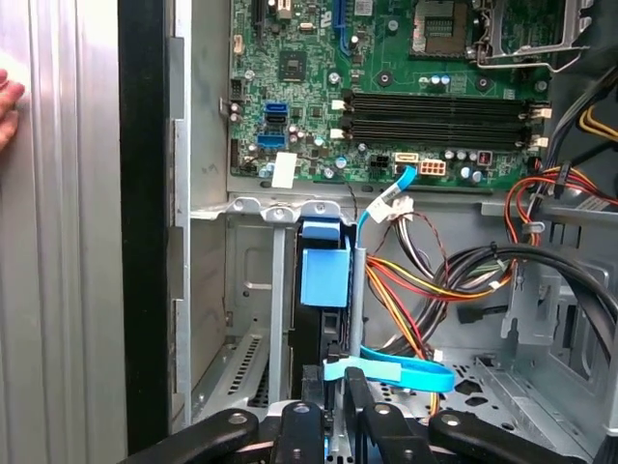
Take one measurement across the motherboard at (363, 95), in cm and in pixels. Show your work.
Actual size ~ 24.3 cm
Opposite edges: (229, 95), (547, 95)
Size in the image = 547 - 229 = 318 px
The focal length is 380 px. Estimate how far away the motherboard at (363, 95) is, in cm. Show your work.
Depth = focal length * actual size / size in the image = 380 * 24.3 / 318 = 29.0 cm
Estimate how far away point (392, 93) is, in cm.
29.3
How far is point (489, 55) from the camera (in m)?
0.28
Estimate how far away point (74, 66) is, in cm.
32.1
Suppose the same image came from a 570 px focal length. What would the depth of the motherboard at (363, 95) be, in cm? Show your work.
Depth = focal length * actual size / size in the image = 570 * 24.3 / 318 = 43.6 cm
